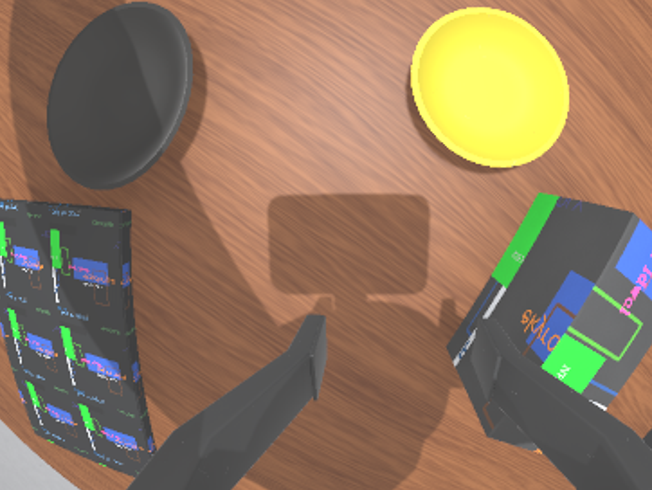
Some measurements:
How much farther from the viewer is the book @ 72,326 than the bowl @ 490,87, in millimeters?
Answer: Approximately 43 millimetres.
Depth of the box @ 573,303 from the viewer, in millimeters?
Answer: Approximately 105 millimetres.
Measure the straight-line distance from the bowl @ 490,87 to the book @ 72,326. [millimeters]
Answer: Approximately 286 millimetres.
